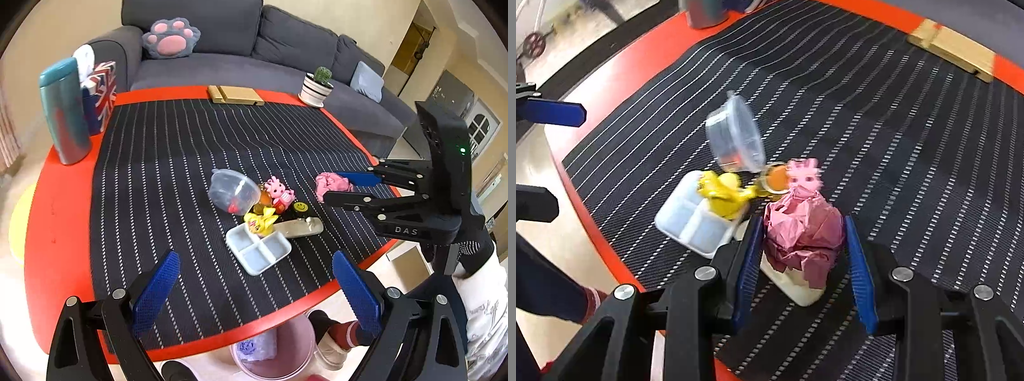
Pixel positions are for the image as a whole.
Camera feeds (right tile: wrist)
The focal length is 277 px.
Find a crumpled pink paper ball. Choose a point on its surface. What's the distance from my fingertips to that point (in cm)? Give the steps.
Where the fingertips would meet: at (802, 231), depth ≈ 12.9 cm
Crumpled pink paper ball: at (804, 236), depth ≈ 10.9 cm
Ahead = object depth - fingertip depth = 10.9 - 12.9 = -2.0 cm
Right of the fingertips ≈ 0.0 cm
Down from the fingertips ≈ -0.3 cm
Straight-line distance = √(ahead² + right² + down²) = √((-2.0)² + 0.0² + (-0.3)²) = 2.0 cm
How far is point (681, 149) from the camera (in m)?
0.236
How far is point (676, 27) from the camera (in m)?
0.375
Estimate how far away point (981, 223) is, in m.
0.190
